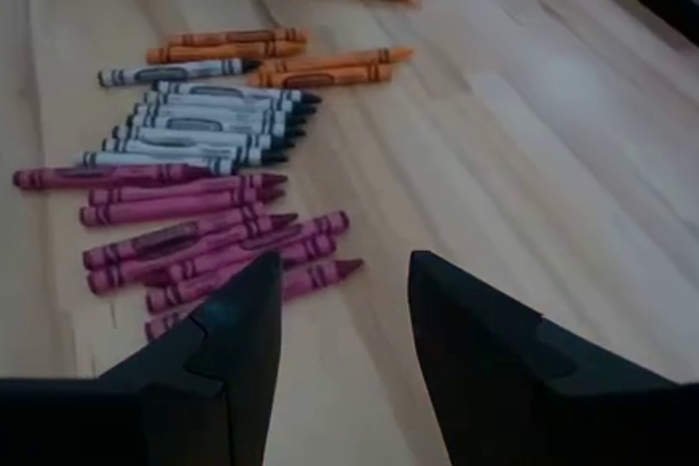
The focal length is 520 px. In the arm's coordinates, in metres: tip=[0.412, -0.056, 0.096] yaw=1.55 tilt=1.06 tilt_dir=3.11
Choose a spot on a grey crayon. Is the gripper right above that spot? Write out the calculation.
Grey crayon: pixel (118, 77)
Spot straight below the gripper: (319, 414)
Error right in the image ≈ -0.107 m
Error up in the image ≈ 0.172 m
Image right, in the arm's axes = (cos(yaw), sin(yaw)) = (cos(1.55), sin(1.55)) = (0.021, 1.000)
Image up, in the arm's axes = (-sin(yaw), cos(yaw)) = (-1.000, 0.021)
Move = error right × image right + error up × image up = -0.107 × (0.021, 1.000) + 0.172 × (-1.000, 0.021) = (-0.174, -0.103) m
Goal = tip + move = (0.412, -0.056) + (-0.174, -0.103) = (0.238, -0.159) m
Length of the move = √((-0.174)² + (-0.103)²) = 0.202 m
Lined up (within 0.02 m)? 0.202 ≥ 0.02, so no
